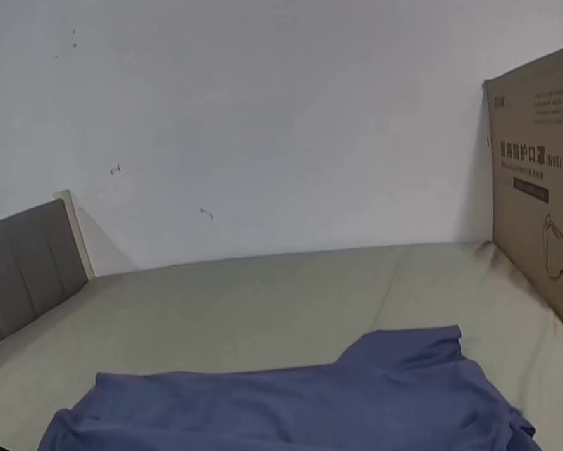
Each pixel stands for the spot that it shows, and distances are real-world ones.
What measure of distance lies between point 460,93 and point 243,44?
0.669 metres

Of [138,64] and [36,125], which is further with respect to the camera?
[36,125]

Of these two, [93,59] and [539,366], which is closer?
[539,366]

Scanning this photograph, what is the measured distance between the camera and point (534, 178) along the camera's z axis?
0.677 meters

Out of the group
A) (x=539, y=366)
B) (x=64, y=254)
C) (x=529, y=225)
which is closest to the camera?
(x=539, y=366)

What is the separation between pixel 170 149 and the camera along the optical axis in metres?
1.199

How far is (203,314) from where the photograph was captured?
78.4cm

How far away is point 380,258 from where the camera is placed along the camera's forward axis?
97.4 cm

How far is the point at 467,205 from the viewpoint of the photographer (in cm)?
103.2

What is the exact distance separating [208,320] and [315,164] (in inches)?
23.47

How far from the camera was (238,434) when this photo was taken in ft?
1.273

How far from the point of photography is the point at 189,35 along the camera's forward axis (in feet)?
3.585

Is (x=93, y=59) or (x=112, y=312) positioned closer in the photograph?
(x=112, y=312)

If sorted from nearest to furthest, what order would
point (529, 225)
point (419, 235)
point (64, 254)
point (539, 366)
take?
point (539, 366)
point (529, 225)
point (419, 235)
point (64, 254)

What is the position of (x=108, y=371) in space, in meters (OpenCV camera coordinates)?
(-0.337, 0.263, 0.597)

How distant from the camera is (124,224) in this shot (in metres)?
1.305

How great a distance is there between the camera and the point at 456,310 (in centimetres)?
61.7

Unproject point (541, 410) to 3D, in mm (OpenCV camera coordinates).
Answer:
(330, 213, 329)

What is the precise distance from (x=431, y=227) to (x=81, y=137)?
1298 millimetres

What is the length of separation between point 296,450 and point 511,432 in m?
0.251

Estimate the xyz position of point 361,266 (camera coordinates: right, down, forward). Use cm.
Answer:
(21.0, 10.4, 92.7)

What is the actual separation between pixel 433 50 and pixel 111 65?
106.4 cm

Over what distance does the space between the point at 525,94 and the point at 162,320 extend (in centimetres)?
98.5
